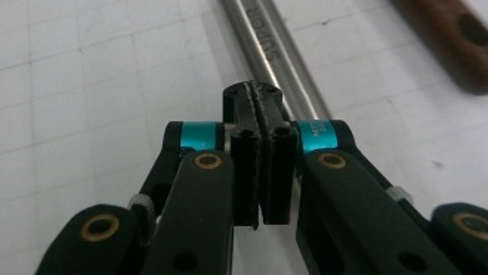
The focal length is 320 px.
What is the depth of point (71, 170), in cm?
12.6
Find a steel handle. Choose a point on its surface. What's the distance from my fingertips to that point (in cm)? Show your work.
Where the fingertips would meet: at (241, 115), depth: about 11.2 cm
Steel handle: at (263, 39), depth: about 12.7 cm
Forward = object depth - fingertip depth = 12.7 - 11.2 = 1.5 cm
Right of the fingertips: about 1.0 cm
Down from the fingertips: about -2.9 cm
Total distance = sqrt(forward^2 + right^2 + down^2) = sqrt(1.5^2 + 1.0^2 + (-2.9)^2) = 3.4 cm
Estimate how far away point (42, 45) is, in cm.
14.7
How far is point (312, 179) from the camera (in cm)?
6.7
